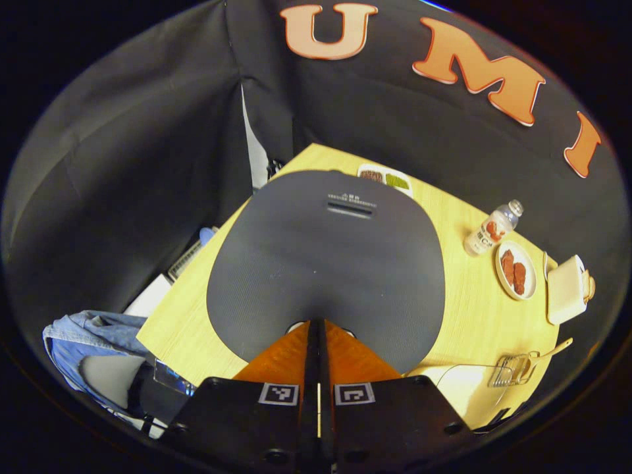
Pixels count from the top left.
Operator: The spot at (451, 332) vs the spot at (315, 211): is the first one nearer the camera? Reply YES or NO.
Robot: NO.
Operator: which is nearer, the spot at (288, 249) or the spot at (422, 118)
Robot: spot at (288, 249)
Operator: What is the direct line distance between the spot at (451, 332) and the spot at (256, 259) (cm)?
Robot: 40.7
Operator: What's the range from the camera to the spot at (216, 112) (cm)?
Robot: 59.1
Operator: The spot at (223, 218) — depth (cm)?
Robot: 100.7
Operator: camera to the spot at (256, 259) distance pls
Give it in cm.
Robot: 16.5
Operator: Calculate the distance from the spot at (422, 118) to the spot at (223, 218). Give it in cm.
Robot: 99.1
